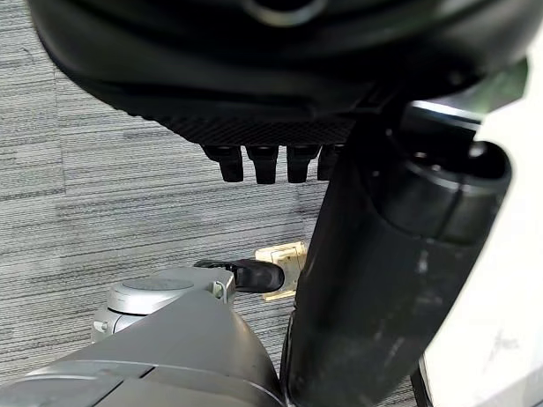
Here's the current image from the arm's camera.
What is the distance between the camera and the spot at pixel (x=225, y=236)?
(1) 89.0 cm (2) 135.3 cm (3) 38.6 cm (4) 58.6 cm
4
From the spot at pixel (x=225, y=236), how far is the spot at pixel (x=155, y=388)?
(1) 51.7 cm (2) 101.3 cm
1
Can you tell how far the spot at pixel (x=155, y=388) is from the camera?
(1) 24.6 cm (2) 7.4 cm (3) 4.0 cm (4) 13.5 cm
2
Give an estimate of the distance between the spot at pixel (x=502, y=185) and the spot at pixel (x=362, y=397).
(1) 3.8 cm (2) 5.9 cm
2
